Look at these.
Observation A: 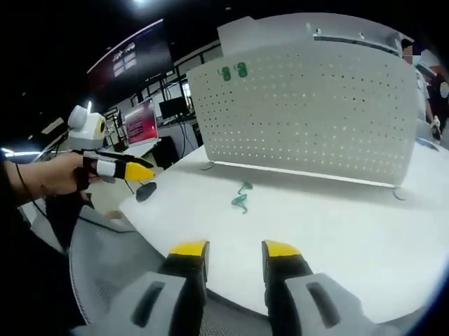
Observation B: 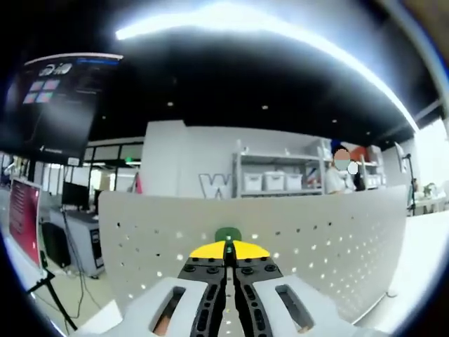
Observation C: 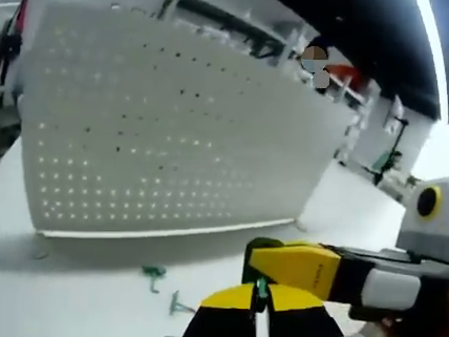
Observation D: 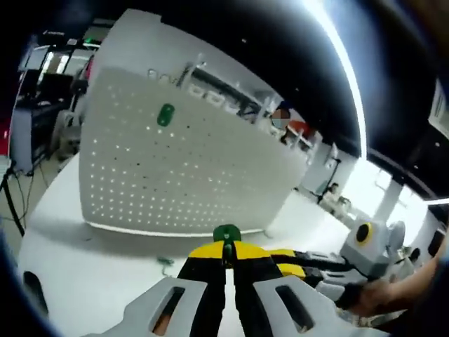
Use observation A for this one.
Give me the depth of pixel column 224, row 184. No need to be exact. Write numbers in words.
four hundred fifty-two millimetres
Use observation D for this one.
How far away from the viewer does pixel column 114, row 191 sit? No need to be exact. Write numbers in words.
two hundred sixty millimetres
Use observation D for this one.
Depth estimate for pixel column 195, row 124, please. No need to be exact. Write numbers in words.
two hundred ninety millimetres
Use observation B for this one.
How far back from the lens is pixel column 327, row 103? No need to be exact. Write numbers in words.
two thousand one hundred thirty-two millimetres
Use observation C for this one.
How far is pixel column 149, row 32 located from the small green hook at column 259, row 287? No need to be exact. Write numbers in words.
three hundred eleven millimetres
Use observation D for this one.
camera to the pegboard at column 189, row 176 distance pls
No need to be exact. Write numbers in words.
three hundred thirty-eight millimetres
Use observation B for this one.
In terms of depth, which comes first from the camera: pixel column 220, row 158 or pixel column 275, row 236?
pixel column 275, row 236
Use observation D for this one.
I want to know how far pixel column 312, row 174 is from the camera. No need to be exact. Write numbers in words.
four thousand six hundred eleven millimetres
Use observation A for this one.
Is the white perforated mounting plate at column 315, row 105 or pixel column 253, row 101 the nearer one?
the white perforated mounting plate at column 315, row 105
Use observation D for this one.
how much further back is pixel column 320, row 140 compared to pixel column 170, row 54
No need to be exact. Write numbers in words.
two thousand five hundred ninety millimetres
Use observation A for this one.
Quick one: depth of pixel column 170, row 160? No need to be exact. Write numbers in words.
two thousand six hundred seventy-three millimetres
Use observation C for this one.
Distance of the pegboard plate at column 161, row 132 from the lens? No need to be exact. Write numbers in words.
three hundred thirty-six millimetres
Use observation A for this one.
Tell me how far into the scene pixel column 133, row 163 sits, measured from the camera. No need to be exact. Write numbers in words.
two hundred five millimetres
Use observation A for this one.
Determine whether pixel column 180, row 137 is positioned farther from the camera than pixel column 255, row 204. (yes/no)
yes
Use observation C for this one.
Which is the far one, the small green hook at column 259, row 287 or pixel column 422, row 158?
pixel column 422, row 158
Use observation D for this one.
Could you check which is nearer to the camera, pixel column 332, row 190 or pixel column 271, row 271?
pixel column 271, row 271
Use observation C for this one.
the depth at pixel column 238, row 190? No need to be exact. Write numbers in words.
four hundred eighty millimetres
